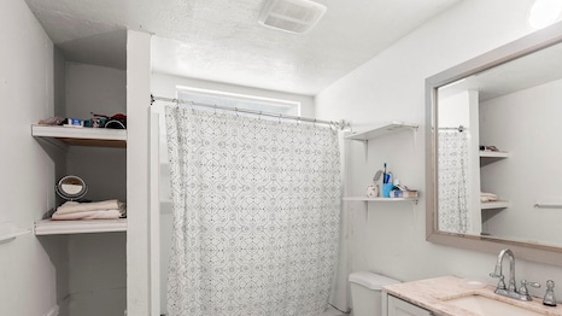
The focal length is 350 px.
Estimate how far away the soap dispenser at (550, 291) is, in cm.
139.0
